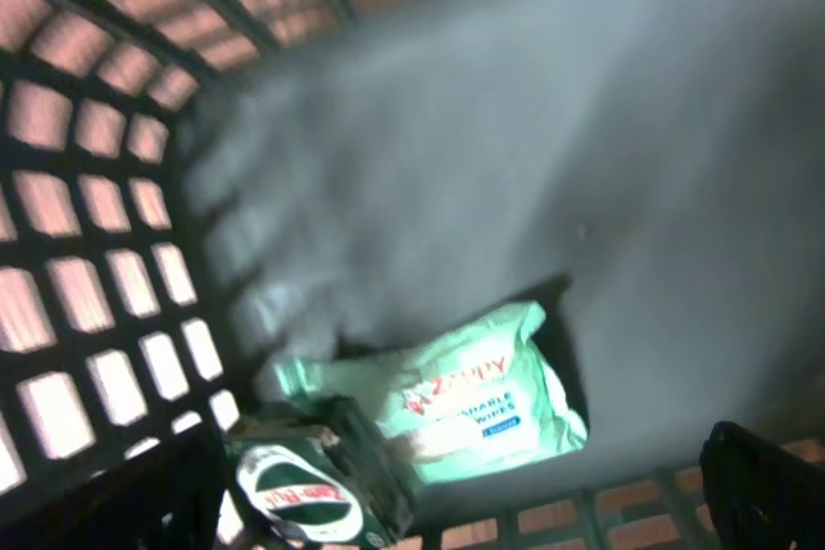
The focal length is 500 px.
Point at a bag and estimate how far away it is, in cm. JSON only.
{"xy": [460, 396], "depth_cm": 20.3}
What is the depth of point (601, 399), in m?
0.23
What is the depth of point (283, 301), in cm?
24.1
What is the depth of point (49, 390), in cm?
15.5
